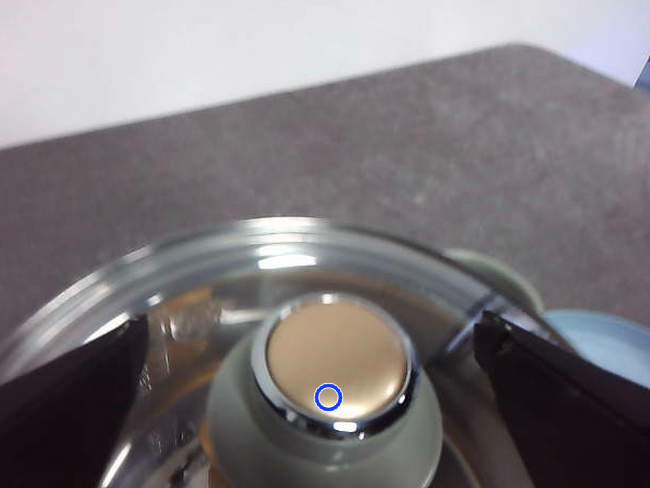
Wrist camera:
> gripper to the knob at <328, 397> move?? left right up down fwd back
4 mm to the right; 15 mm down; 9 mm back.
